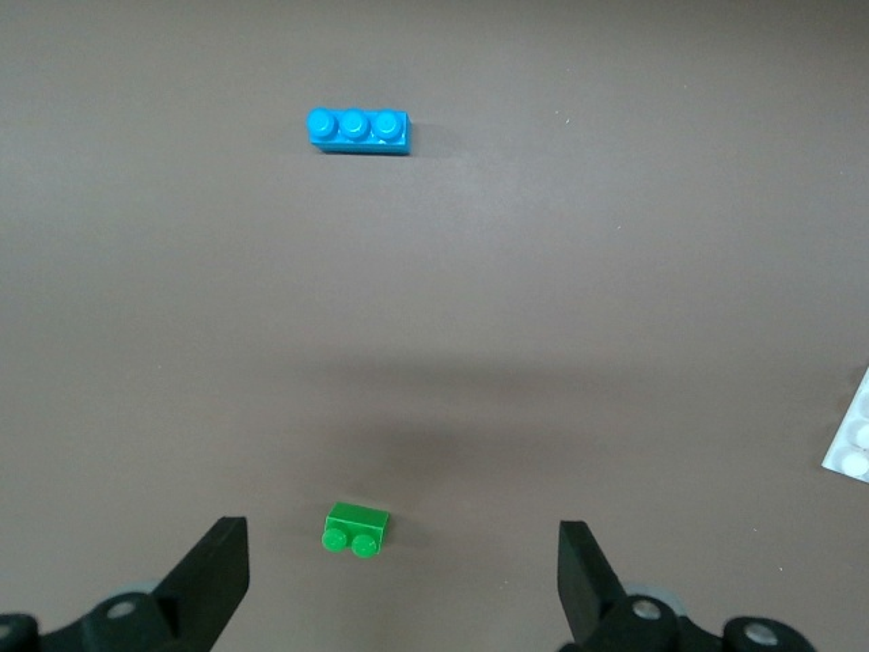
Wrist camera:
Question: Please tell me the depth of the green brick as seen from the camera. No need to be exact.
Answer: 0.55m

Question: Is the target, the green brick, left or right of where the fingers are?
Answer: Left

